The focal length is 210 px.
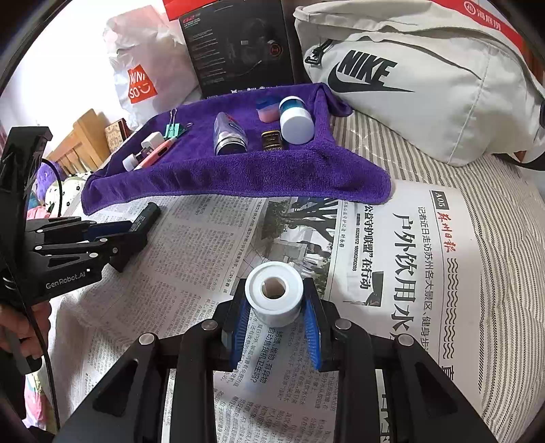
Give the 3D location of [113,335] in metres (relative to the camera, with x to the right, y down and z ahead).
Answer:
(-0.128, 0.081, 0.112)

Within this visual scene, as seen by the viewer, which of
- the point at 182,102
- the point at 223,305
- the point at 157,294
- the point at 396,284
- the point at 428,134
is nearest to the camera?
the point at 223,305

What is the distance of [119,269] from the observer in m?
0.149

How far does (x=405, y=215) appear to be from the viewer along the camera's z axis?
0.446 ft

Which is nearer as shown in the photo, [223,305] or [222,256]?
[223,305]

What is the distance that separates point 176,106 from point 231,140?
31.6 centimetres

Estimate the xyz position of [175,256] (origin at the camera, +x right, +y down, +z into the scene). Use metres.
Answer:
(-0.082, 0.020, 0.155)

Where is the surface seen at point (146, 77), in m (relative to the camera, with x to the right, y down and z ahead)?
(-0.251, -0.299, 0.261)

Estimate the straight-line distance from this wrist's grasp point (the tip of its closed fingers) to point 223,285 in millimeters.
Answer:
38

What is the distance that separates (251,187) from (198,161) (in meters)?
0.053

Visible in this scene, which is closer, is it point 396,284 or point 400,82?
point 396,284

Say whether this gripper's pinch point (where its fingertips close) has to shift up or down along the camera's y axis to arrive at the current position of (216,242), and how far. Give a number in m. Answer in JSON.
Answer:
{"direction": "up", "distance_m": 0.028}

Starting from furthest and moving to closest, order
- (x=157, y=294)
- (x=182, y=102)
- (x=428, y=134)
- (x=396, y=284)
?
(x=182, y=102), (x=428, y=134), (x=157, y=294), (x=396, y=284)

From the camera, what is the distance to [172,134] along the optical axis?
0.288m

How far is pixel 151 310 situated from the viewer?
0.128 meters

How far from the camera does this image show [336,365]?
0.064 meters

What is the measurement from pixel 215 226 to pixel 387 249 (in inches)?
5.23

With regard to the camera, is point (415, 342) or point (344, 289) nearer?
point (415, 342)

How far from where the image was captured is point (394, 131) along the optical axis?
0.213m

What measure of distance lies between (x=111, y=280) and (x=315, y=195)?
202mm

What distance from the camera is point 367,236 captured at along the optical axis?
13.6 centimetres

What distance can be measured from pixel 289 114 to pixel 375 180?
113mm

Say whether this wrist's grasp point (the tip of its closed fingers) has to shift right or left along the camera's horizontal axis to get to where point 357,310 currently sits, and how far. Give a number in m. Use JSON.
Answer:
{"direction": "right", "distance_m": 0.045}

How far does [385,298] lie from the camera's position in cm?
10.9

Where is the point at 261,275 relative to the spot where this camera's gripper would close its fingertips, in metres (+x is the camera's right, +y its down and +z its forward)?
(-0.009, -0.014, -0.024)

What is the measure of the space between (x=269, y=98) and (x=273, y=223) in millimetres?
184

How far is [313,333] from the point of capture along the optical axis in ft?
0.258
